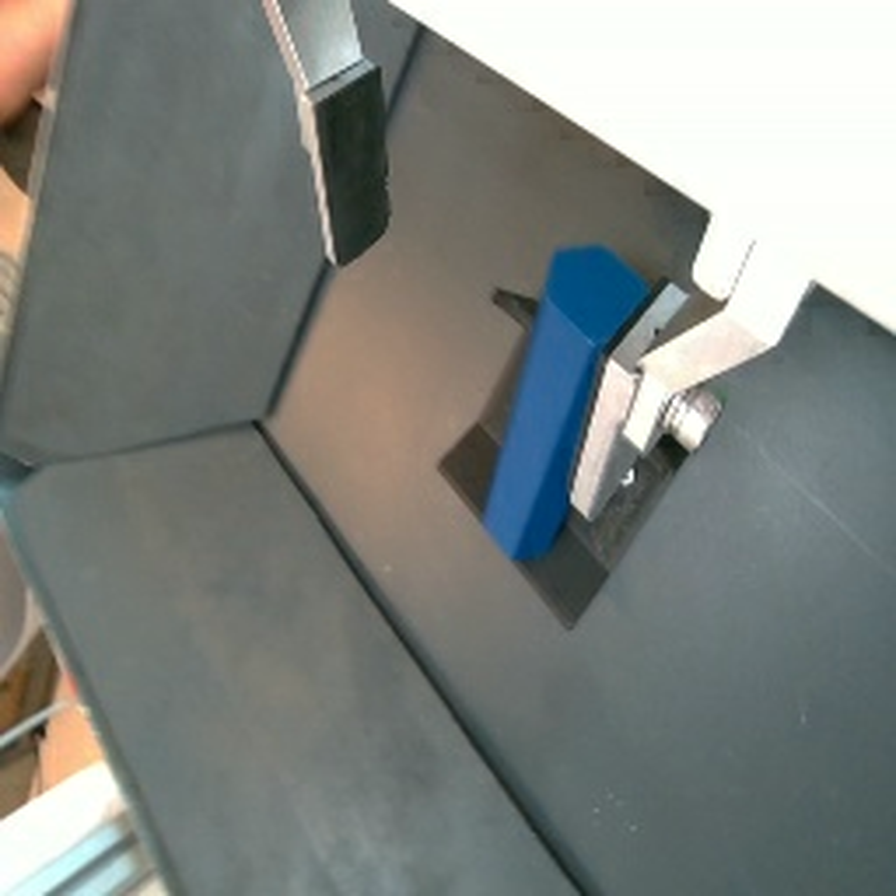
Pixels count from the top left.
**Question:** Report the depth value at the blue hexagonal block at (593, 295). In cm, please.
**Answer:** Approx. 23.8 centimetres.

